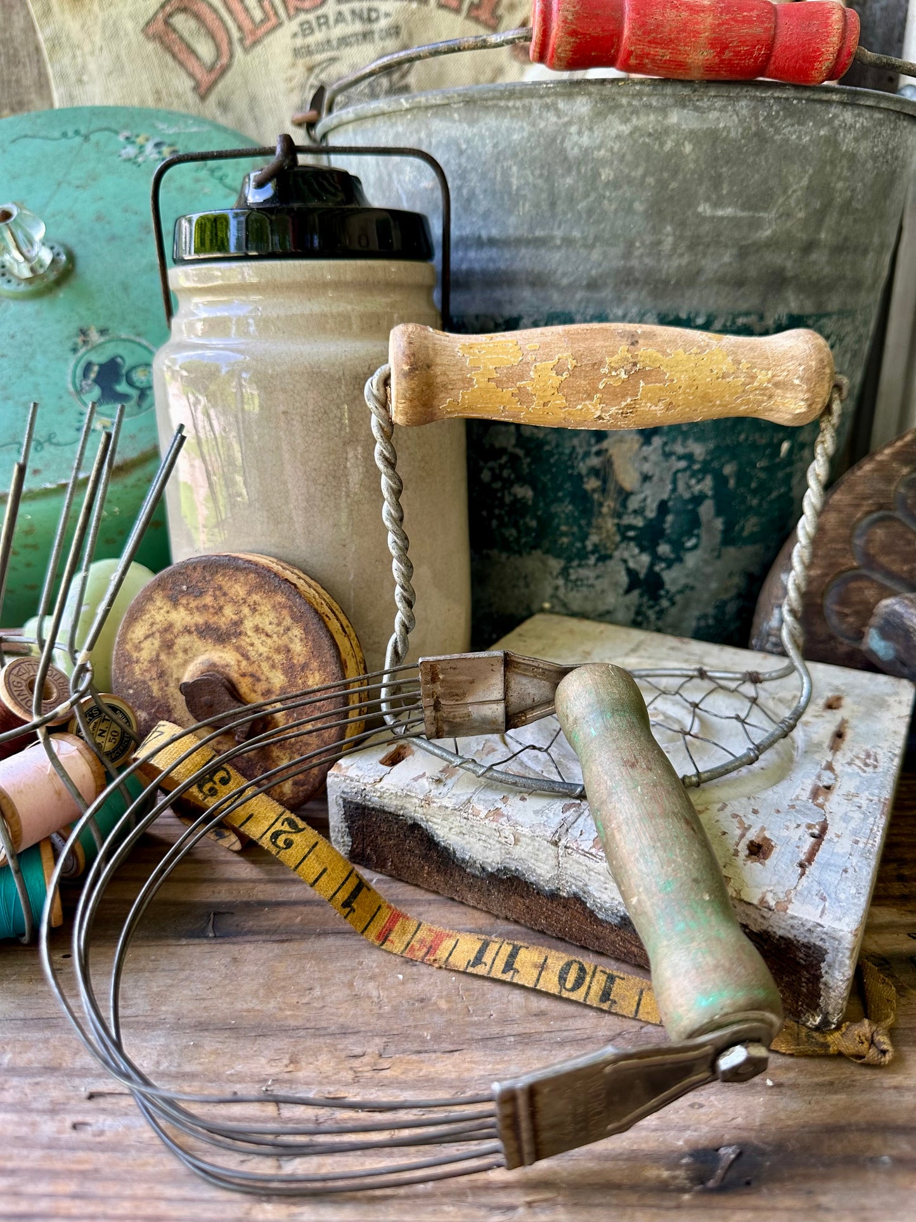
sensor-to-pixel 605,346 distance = 30.1cm
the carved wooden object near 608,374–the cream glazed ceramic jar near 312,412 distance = 10.5cm
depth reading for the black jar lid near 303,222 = 34.6cm
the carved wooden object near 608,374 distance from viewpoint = 30.2cm
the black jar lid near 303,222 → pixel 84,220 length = 19.2cm
